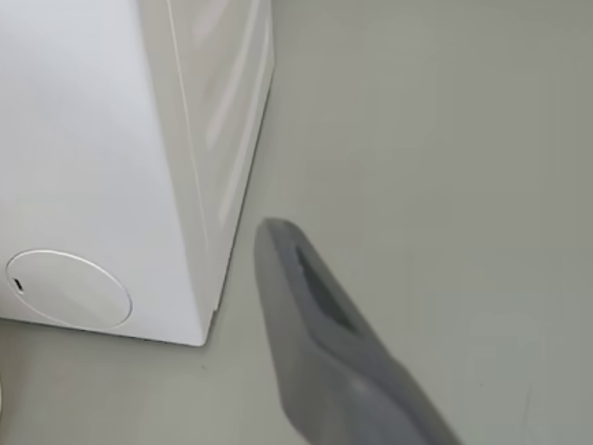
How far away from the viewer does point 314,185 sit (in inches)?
28.08

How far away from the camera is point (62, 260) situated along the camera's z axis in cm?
49.9

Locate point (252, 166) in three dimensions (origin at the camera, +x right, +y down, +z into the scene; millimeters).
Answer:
(-45, -57, 718)

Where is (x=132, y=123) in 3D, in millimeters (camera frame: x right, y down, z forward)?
(-94, -56, 388)

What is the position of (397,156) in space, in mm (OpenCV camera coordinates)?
(98, -68, 739)

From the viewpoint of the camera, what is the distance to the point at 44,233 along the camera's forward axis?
1.569ft

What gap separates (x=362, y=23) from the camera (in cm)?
90.7

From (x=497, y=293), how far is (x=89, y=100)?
1.273 ft

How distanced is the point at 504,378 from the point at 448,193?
0.628ft

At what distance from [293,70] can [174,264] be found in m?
0.43

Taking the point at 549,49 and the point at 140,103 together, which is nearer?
the point at 140,103

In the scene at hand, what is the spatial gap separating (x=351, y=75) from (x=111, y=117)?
1.613 feet

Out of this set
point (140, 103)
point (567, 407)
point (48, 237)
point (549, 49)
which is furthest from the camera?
point (549, 49)

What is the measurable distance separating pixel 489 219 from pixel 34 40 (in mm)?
461

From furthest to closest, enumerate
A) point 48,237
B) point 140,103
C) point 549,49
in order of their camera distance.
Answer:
1. point 549,49
2. point 48,237
3. point 140,103

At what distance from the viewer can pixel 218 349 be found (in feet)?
1.92

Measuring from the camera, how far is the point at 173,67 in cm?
39.9

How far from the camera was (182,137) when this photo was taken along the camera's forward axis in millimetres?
432

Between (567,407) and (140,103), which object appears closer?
(140,103)

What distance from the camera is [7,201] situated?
17.95 inches

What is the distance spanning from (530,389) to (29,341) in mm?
394

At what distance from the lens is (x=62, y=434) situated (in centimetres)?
53.1
